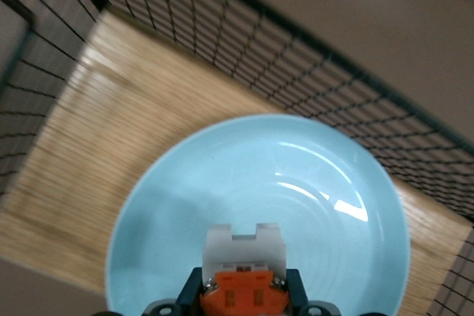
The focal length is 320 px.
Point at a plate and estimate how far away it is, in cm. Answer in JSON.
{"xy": [290, 171], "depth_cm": 19.9}
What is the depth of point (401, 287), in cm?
21.4
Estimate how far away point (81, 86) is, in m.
0.173
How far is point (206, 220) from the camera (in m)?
0.194
